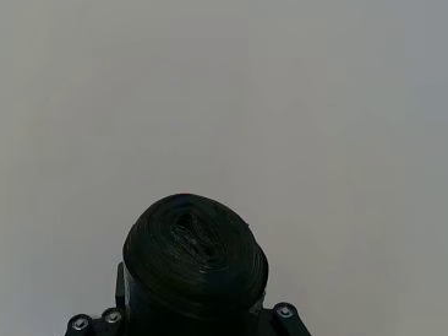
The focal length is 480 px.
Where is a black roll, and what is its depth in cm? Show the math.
Location: (196, 264)
Endpoints: (126, 283), (266, 283)
Span in the image = 266 − 126 = 140 px
Actual span ≈ 3.4 cm
Depth = focal length × actual span / span in the image = 480 × 3.4 / 140 = 11.7 cm
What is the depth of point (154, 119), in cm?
42.3
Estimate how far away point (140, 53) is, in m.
0.418
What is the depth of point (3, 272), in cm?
52.9
